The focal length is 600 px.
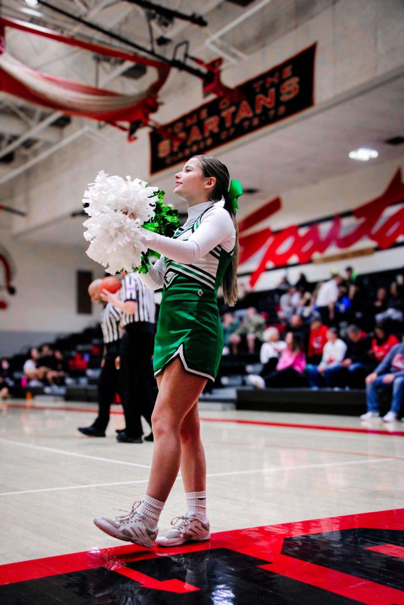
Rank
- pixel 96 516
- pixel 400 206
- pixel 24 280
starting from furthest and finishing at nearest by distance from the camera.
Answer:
pixel 24 280
pixel 400 206
pixel 96 516

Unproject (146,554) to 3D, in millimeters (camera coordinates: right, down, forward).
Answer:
(-191, 872, 2070)

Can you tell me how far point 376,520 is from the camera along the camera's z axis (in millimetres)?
2531

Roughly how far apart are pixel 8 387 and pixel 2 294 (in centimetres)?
582

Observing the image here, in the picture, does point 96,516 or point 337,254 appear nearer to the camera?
point 96,516

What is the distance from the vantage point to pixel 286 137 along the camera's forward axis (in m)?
11.4

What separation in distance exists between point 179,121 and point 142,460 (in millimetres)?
10246

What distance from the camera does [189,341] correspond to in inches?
86.7

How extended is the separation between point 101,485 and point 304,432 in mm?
3476

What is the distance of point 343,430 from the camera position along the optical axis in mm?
6551

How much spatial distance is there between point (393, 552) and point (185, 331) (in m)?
1.05

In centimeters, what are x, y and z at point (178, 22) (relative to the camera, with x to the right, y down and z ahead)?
(-47, -570, 1215)

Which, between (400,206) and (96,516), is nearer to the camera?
(96,516)

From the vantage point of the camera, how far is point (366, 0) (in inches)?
371

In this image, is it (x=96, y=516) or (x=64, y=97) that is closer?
(x=96, y=516)

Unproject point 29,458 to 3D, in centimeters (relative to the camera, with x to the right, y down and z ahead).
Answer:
(-129, 117, 448)

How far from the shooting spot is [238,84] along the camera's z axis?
11.8 m

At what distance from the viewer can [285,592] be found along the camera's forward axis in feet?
5.37

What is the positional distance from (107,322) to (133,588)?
4.00 m

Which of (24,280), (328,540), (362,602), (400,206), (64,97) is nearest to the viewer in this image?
(362,602)

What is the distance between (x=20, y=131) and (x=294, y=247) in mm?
8591

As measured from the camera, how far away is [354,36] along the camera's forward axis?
379 inches

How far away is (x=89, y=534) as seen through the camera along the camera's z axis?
7.52 ft
